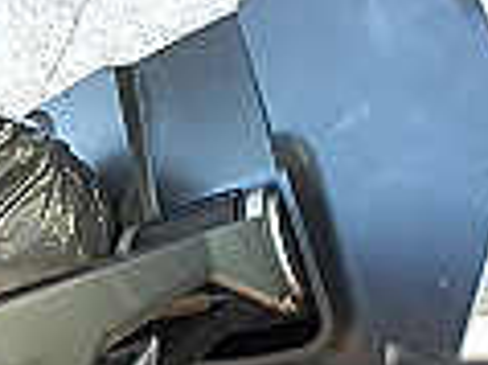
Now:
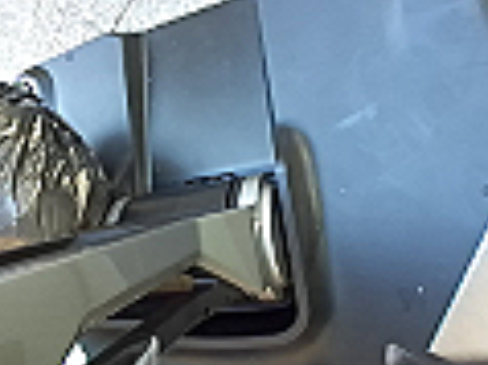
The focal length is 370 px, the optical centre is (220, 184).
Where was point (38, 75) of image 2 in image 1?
[38, 117]
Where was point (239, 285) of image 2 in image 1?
[256, 297]
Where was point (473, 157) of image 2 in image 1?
[473, 143]
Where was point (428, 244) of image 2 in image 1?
[442, 234]
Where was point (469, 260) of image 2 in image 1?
[487, 245]
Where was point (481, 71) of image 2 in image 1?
[468, 59]
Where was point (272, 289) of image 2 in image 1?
[292, 300]
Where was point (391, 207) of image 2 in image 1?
[399, 202]
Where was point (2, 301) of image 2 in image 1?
[18, 323]
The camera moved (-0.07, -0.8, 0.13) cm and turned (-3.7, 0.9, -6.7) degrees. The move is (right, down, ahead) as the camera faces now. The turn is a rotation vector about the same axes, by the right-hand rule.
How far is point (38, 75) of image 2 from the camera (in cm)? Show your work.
Same point in image 1: (38, 117)
Lens distortion: small
With the camera's turn undone = (38, 117) rotated by (3.7, -0.9, 6.7) degrees = (38, 70)
Parallax in y = 70 - 75 = -5 px, too small to triangulate
Depth ≈ 55.4 cm
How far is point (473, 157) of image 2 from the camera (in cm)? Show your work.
Same point in image 1: (473, 143)
Lens distortion: small
With the camera's turn undone = (473, 143) rotated by (3.7, -0.9, 6.7) degrees = (471, 149)
Parallax in y = 149 - 157 = -8 px, too small to triangulate
Depth ≈ 34.4 cm
